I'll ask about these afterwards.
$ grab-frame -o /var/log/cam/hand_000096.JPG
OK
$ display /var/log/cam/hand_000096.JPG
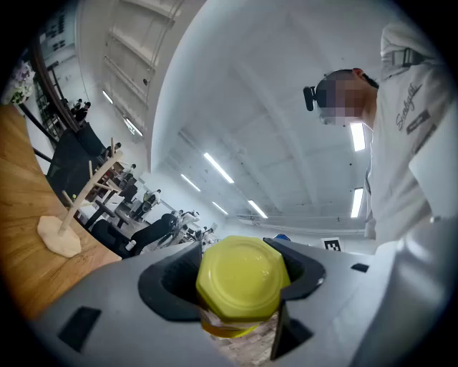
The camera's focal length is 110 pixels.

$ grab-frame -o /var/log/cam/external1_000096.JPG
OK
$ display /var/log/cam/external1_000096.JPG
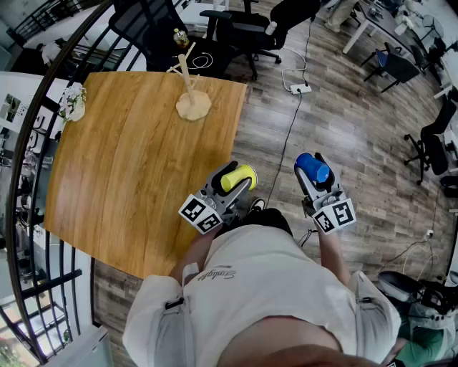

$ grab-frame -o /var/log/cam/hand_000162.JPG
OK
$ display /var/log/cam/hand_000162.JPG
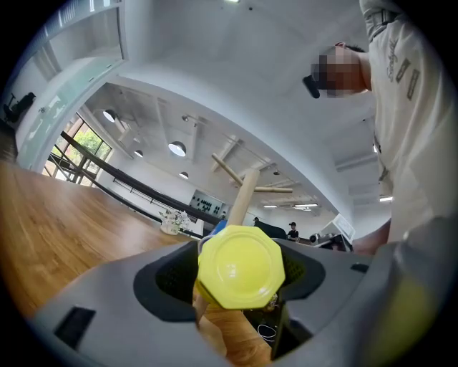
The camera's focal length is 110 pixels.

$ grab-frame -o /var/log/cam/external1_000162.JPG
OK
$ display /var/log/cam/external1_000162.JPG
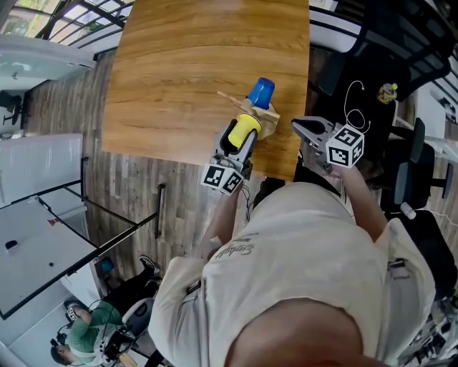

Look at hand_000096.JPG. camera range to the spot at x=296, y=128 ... 2.21 m
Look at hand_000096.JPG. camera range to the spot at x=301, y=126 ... 2.12 m
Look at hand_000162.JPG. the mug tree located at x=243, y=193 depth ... 0.16 m
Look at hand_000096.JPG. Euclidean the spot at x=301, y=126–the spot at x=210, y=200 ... 6.03 m
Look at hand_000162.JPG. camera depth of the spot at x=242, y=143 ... 3.76 m
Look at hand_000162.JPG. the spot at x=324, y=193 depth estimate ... 1.95 m
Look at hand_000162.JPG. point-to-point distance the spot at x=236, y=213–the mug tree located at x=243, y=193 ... 0.03 m
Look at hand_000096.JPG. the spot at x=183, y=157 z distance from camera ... 4.65 m
